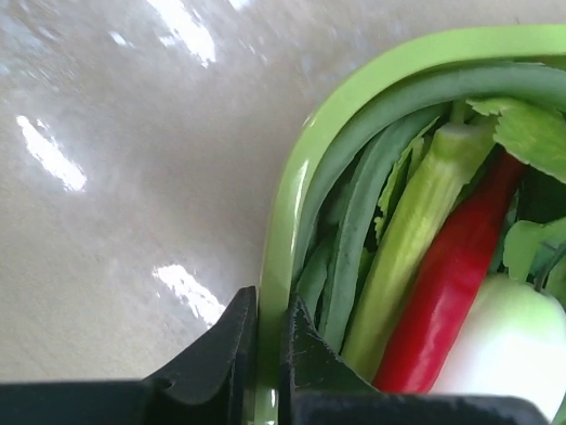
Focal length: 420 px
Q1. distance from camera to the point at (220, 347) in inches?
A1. Maybe 3.7 in.

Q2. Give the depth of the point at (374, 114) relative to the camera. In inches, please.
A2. 5.3 in, roughly.

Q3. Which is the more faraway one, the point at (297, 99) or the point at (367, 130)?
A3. The point at (297, 99) is deeper.

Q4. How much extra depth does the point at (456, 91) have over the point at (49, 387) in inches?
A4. 3.8 in farther.

